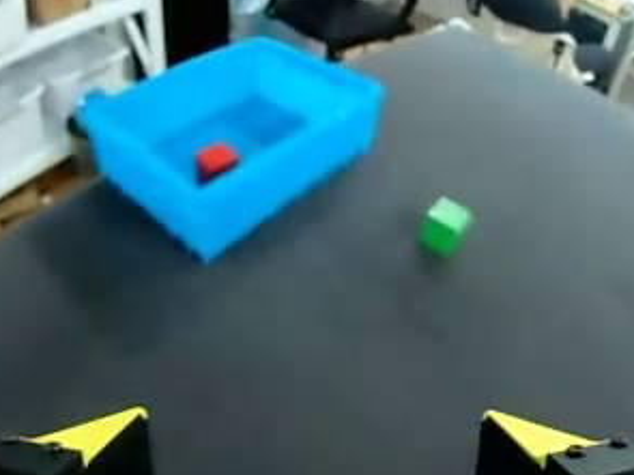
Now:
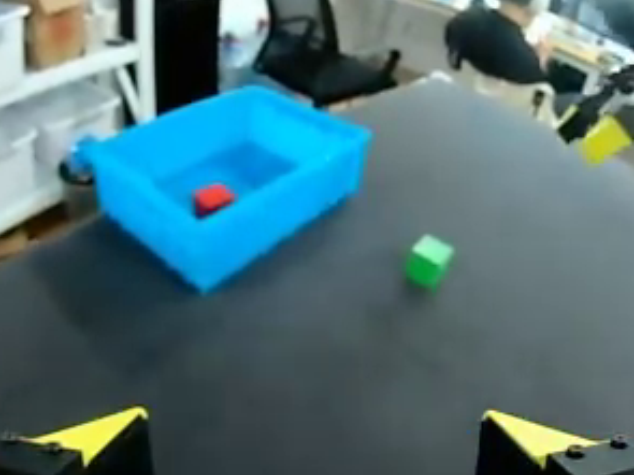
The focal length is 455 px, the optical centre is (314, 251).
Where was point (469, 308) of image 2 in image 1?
[485, 278]
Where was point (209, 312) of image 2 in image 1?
[213, 283]
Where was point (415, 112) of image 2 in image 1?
[432, 63]
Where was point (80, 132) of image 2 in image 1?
[88, 84]
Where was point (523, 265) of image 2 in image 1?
[542, 231]
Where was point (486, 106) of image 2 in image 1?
[506, 56]
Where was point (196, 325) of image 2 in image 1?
[200, 298]
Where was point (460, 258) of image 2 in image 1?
[477, 224]
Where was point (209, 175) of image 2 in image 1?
[215, 133]
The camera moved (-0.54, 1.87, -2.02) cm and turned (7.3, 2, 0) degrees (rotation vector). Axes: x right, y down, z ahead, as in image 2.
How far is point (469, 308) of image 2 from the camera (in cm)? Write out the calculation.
Match in image 1: (485, 278)
Lens distortion: too large to triangulate
Depth ≈ 37.9 cm
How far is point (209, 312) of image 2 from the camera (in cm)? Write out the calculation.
Match in image 1: (213, 283)
Lens distortion: small
Corrected for the turn = (213, 283) rotated by (-7.3, -2, 0) degrees = (194, 343)
Parallax in y = 343 − 312 = 31 px
Pixels from centre = 343 − 251 = 92 px
Depth = (focal length × move down − pixels from centre × move ahead) / parallax = (455 × 1.87 − 92 × (-2.02)) / 31 = (850.85 − (-185.84)) / 31 = 1036.69 / 31 = 33.4 cm
